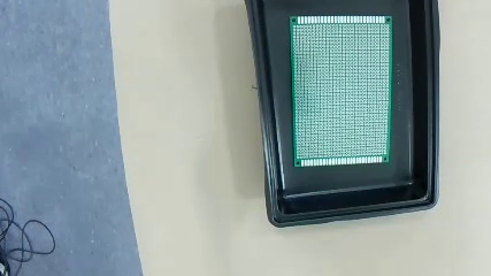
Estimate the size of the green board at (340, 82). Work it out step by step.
True size: about 12.0 cm
Endpoints: (340, 15), (340, 165)
Size in the image = 165 - 15 = 150 px
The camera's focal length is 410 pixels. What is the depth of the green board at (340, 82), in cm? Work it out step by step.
Depth = focal length * true size / size in the image = 410 * 12.0 / 150 = 32.8 cm
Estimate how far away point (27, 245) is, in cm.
134.8
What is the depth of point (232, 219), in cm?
35.5
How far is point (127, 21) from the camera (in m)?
0.30
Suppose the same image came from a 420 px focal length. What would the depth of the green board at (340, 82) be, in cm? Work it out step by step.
Depth = focal length * true size / size in the image = 420 * 12.0 / 150 = 33.6 cm
